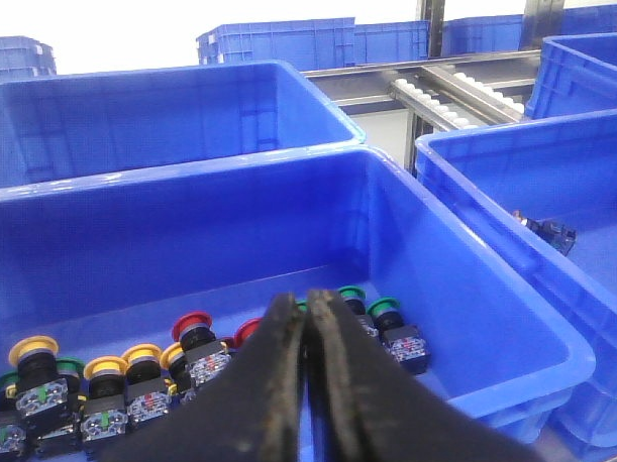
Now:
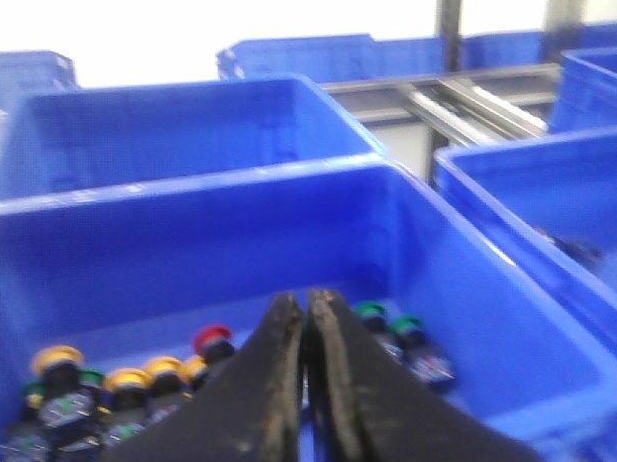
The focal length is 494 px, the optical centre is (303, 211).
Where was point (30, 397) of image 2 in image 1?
[7, 388]
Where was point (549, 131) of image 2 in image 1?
[528, 116]
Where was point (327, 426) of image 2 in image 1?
on the gripper
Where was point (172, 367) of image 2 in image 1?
[150, 354]
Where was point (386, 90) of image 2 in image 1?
[369, 76]
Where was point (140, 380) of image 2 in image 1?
[118, 368]
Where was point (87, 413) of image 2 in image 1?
[64, 401]
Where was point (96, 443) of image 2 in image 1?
[74, 430]
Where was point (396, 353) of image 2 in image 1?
[372, 334]
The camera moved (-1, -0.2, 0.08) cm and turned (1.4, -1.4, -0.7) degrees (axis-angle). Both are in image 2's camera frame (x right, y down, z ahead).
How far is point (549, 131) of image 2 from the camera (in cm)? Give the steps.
In image 1: (528, 116)
Lens distortion: small
Corrected for the turn = (528, 116) rotated by (-1.4, 1.4, 0.7) degrees = (543, 130)
Parallax in x = 543 - 549 = -6 px, too small to triangulate
Depth ≈ 102.1 cm
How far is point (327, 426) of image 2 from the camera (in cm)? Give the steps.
In image 1: it moves with the camera, so can't triangulate
Depth ≈ 8.7 cm
